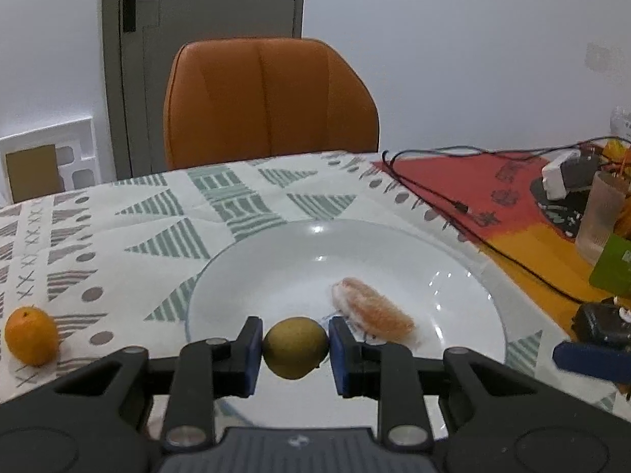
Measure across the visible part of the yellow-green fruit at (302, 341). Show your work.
Physical size ≈ 2.4 cm
Endpoints: (267, 365), (322, 328)
Apparent size = √((322 − 267)² + (365 − 328)²) = 66 px
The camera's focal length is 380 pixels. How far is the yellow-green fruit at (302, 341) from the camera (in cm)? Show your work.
Distance = focal length × physical size / apparent size = 380 × 2.4 / 66 = 13.8 cm
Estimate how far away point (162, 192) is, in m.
0.43
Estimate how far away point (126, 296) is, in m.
0.27
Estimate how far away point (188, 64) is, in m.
0.63
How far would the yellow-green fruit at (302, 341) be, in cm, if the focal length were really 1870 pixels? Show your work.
Distance = focal length × physical size / apparent size = 1870 × 2.4 / 66 = 68.0 cm
